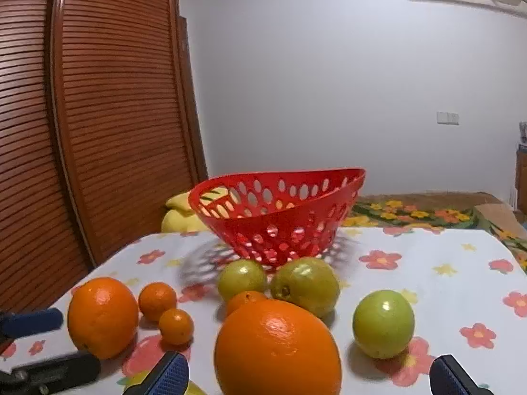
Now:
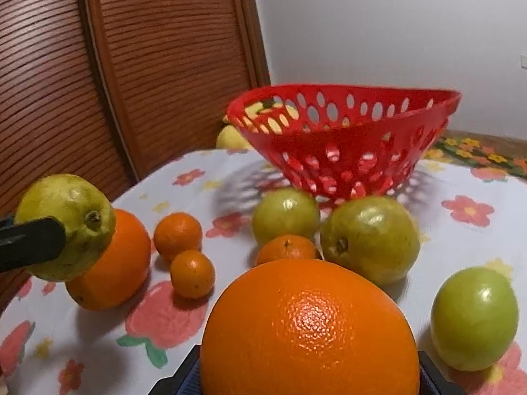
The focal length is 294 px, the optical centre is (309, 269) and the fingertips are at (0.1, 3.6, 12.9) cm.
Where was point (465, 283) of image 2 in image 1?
[370, 301]
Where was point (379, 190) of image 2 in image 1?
[309, 255]
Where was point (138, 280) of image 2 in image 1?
[131, 335]
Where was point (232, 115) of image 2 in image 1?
[192, 203]
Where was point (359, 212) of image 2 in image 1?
[295, 268]
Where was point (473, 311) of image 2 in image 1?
[379, 318]
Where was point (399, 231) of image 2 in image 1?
[322, 277]
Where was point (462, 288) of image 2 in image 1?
[368, 305]
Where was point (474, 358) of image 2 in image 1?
[385, 347]
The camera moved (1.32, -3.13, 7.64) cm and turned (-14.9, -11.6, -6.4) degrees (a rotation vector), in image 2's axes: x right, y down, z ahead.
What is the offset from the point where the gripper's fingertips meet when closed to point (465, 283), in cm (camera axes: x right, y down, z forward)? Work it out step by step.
Same point in image 1: (370, 301)
Lens distortion: large, but it mostly cancels out here
With the camera's turn undone = (370, 301) rotated by (14.9, 11.6, 6.4) degrees = (436, 234)
Shift in y = 234 − 283 = -49 px
Pixels from centre = 234 − 269 = -35 px
Depth = (focal length × move down − pixels from centre × move ahead) / shift = (294 × (-3.13) − (-35) × 7.64) / (-49) = (-920.22 − (-267.4)) / (-49) = -652.82 / (-49) = 13.3 cm
Right of the camera ≈ 7.9 cm
Down from the camera ≈ 0.7 cm
Offset = (right, down, depth) − fingertips = (7.9, 0.7, 13.3) − (0.1, 3.6, 12.9) = (7.8, -2.9, 0.4) cm
Between the fingers? no
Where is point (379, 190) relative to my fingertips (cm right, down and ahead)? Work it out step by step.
Same point in image 1: (309, 255)
Lens distortion: too large to triangulate
Depth ≈ 26.4 cm
Right of the camera ≈ 6.6 cm
Down from the camera ≈ -7.4 cm
Offset = (right, down, depth) − fingertips = (6.6, -7.4, 26.4) − (0.1, 3.6, 12.9) = (6.5, -11.0, 13.5) cm
Between the fingers? no
